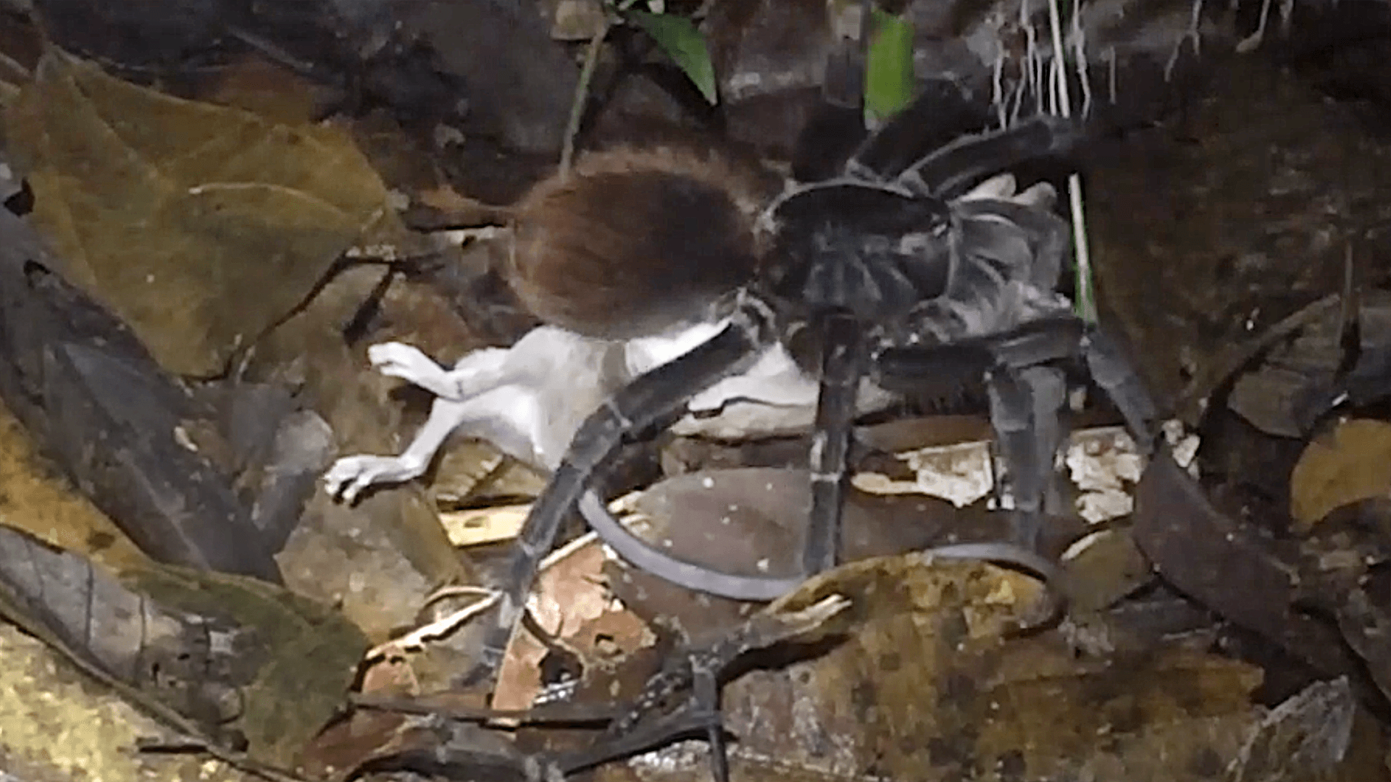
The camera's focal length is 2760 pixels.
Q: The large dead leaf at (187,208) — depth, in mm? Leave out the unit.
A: 498
